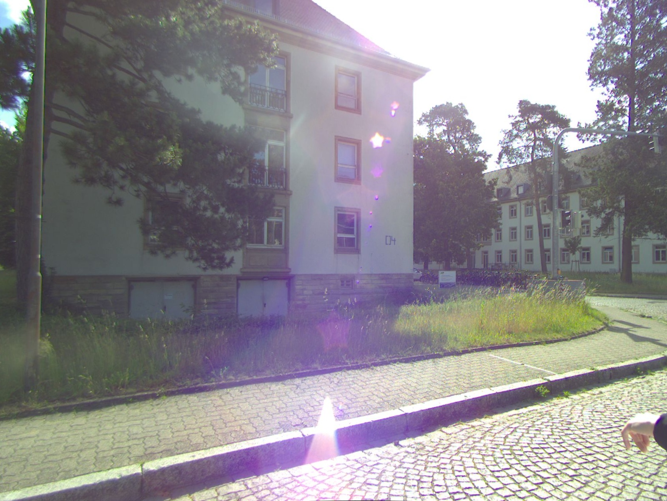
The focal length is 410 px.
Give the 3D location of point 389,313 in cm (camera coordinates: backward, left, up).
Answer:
(-940, -131, -139)

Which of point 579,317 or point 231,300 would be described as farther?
point 231,300

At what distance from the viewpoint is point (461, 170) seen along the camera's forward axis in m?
36.6

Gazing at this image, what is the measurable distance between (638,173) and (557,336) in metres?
22.1

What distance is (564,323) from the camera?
29.1 ft

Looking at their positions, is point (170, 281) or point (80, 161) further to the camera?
point (170, 281)

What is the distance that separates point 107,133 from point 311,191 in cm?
1313

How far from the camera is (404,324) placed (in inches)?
326

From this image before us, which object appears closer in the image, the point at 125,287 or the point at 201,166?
the point at 201,166

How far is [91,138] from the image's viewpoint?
719cm

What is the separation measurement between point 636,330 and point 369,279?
44.3ft

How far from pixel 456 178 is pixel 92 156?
3145 centimetres

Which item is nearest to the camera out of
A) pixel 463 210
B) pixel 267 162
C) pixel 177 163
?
pixel 177 163

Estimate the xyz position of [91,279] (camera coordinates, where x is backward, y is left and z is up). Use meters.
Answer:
(-15.97, 8.98, -1.05)

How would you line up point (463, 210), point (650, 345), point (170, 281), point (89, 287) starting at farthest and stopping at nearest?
point (463, 210)
point (170, 281)
point (89, 287)
point (650, 345)

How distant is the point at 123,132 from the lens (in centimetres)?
775

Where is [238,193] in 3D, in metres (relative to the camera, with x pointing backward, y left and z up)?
(-12.99, 2.92, 1.68)

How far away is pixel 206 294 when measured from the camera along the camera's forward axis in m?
17.8

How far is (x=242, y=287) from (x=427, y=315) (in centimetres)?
1139

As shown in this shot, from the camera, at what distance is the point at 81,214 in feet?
52.2

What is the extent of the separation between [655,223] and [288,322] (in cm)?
2258

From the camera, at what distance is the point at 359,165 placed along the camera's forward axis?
70.0 ft

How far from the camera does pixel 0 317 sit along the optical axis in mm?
8121
